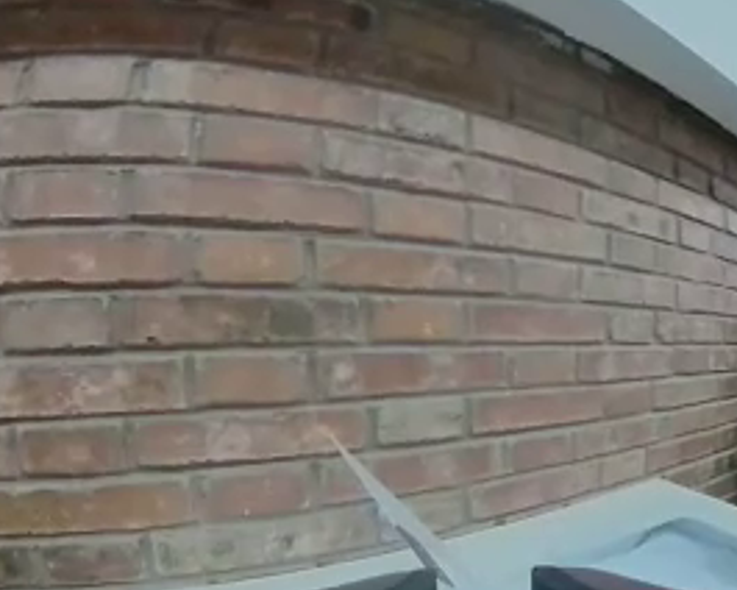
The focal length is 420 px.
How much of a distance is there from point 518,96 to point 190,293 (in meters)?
0.457

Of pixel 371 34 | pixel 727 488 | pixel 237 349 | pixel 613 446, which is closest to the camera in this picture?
pixel 237 349

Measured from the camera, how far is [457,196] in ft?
1.603

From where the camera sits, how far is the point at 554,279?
0.523 m

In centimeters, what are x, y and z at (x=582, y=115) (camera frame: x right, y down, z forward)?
(29.6, -27.5, 55.0)

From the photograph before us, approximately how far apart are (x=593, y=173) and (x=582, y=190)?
0.123 ft

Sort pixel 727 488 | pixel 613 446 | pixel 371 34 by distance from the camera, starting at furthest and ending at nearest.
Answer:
1. pixel 727 488
2. pixel 613 446
3. pixel 371 34

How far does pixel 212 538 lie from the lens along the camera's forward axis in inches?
15.49

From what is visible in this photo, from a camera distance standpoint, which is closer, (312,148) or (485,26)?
(312,148)

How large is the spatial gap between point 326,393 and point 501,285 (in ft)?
0.805

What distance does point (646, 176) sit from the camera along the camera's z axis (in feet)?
1.920

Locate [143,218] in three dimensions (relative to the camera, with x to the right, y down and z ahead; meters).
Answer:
(-0.213, -0.075, 0.400)

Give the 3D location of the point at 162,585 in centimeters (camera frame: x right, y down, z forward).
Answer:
(-23.1, 28.6, 37.3)

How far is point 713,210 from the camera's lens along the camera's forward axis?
0.642 metres

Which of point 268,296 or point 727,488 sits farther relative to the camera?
point 727,488

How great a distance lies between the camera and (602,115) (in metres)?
0.561

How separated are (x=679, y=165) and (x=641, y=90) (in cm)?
15.3

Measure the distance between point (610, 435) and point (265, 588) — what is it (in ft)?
1.704

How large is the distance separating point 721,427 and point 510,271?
0.633 m

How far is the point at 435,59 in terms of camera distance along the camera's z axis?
488 mm

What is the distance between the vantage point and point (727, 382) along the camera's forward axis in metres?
0.643

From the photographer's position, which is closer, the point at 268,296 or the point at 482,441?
the point at 268,296

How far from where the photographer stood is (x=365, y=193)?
459 millimetres
